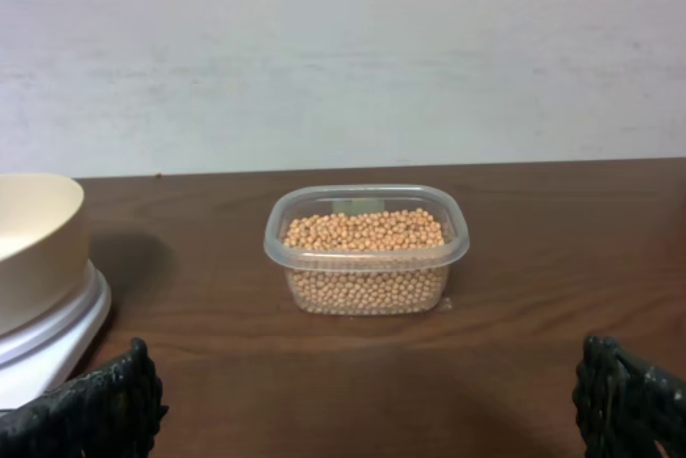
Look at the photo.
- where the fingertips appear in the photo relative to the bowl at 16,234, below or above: below
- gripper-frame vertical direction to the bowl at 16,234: down
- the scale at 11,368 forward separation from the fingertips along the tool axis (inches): 6
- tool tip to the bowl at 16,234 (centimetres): 40
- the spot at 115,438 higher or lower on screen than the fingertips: lower
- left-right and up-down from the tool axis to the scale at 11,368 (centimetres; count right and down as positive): [-23, 13]
